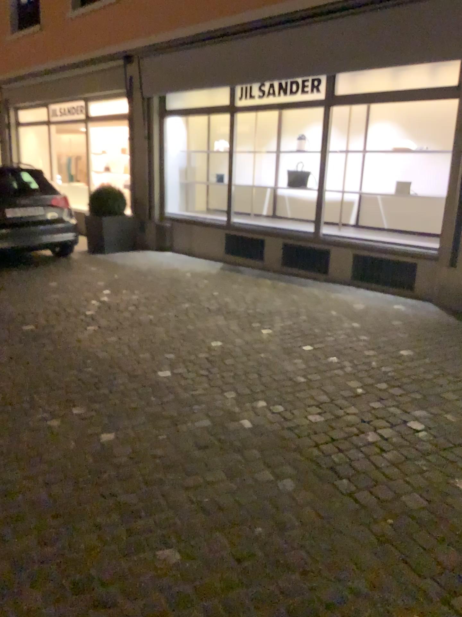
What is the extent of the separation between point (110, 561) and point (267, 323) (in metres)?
2.91

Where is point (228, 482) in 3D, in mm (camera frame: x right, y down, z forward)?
(-7, 813, 2330)

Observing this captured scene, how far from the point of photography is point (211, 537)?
6.48ft

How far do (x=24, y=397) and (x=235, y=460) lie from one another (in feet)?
4.85

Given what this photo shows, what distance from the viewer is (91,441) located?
2.67m

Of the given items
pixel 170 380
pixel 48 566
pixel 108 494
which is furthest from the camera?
pixel 170 380

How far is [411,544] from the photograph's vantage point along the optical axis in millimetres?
1950

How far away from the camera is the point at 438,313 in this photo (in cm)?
492

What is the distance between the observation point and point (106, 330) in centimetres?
441

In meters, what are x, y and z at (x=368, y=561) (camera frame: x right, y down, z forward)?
(0.50, 0.94, 1.86)

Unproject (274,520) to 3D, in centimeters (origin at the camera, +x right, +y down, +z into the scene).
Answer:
(18, 88, 207)

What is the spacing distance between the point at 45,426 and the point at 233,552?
1.40 m

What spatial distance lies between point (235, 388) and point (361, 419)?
82cm

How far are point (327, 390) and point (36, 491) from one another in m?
1.80

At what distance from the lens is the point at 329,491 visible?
226cm

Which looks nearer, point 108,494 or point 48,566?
point 48,566

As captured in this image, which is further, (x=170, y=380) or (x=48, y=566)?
(x=170, y=380)

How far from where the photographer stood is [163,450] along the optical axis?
2.59 metres

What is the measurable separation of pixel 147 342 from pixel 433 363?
2167 mm

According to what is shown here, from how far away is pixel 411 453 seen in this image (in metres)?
2.56

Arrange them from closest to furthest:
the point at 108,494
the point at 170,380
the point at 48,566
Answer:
the point at 48,566 < the point at 108,494 < the point at 170,380

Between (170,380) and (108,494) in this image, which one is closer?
(108,494)

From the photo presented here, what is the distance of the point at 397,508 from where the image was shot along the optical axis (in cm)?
215
